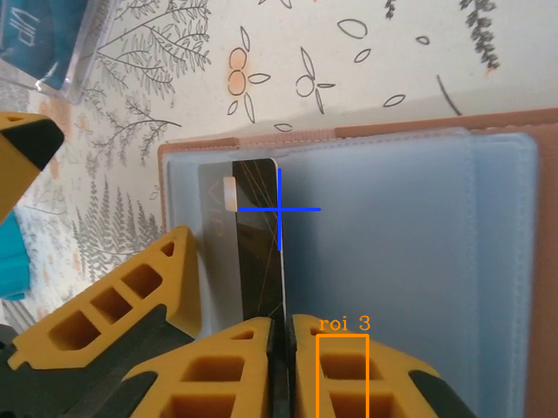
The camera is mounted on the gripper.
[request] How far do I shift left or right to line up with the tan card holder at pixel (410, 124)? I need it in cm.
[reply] 3.2 right
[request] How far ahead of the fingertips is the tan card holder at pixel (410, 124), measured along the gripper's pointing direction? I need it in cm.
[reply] 1.7
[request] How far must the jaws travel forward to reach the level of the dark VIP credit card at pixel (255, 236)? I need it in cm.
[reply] 1.7
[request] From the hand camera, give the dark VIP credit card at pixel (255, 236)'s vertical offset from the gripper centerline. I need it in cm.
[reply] 2.1 up
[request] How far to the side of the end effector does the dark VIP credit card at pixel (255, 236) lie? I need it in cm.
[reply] 0.8 left
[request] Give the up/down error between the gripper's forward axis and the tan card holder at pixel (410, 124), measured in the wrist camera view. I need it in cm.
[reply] 5.3 up
